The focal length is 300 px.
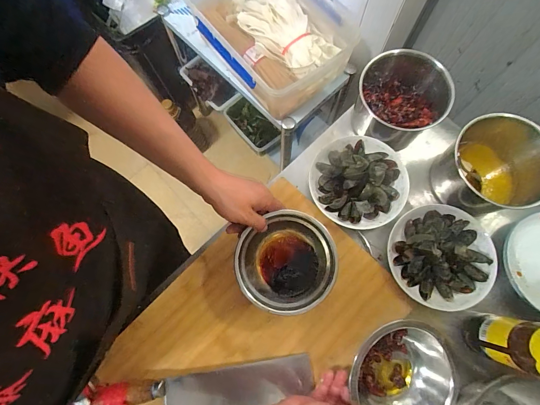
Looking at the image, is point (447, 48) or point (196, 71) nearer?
point (447, 48)

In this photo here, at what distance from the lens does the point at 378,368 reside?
47.7cm

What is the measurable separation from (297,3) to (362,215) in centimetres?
64.9

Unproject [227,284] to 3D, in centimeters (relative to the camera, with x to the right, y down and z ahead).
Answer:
(-7.2, 14.1, 51.7)

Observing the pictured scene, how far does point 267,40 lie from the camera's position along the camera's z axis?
2.668 ft

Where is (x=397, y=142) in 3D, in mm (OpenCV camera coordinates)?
(244, -115, 578)

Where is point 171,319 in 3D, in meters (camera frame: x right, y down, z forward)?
(-0.166, 0.197, 0.509)

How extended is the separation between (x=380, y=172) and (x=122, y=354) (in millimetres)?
528

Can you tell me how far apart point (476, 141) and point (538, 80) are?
0.700ft

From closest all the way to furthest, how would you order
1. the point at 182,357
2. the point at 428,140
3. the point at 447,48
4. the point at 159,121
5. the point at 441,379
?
the point at 159,121 < the point at 441,379 < the point at 182,357 < the point at 428,140 < the point at 447,48

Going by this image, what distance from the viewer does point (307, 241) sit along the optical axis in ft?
1.601

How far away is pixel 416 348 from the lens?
46.7 cm

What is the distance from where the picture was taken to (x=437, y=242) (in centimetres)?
50.6

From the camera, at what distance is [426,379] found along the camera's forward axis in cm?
44.6

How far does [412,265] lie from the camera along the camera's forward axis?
1.642 ft

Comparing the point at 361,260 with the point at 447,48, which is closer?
the point at 361,260

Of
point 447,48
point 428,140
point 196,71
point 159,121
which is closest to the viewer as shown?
point 159,121

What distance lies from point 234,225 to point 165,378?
27.1cm

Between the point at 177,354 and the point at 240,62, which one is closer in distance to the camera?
the point at 177,354

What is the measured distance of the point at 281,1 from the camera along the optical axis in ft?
2.770

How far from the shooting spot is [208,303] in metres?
0.511

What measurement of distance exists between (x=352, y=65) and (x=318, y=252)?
0.603 m

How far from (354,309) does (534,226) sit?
1.148ft
